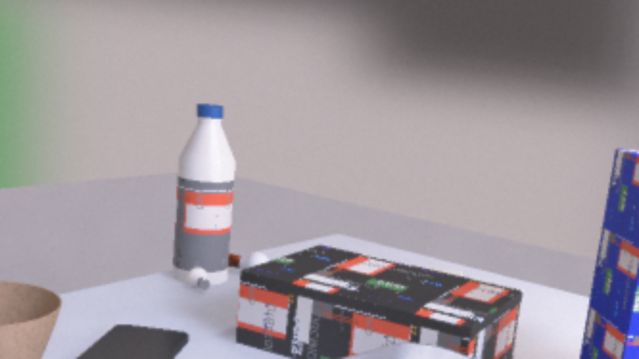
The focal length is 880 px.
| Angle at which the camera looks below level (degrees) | 9° |
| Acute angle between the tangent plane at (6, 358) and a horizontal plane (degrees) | 71° |
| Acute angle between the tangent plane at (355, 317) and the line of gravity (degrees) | 0° |
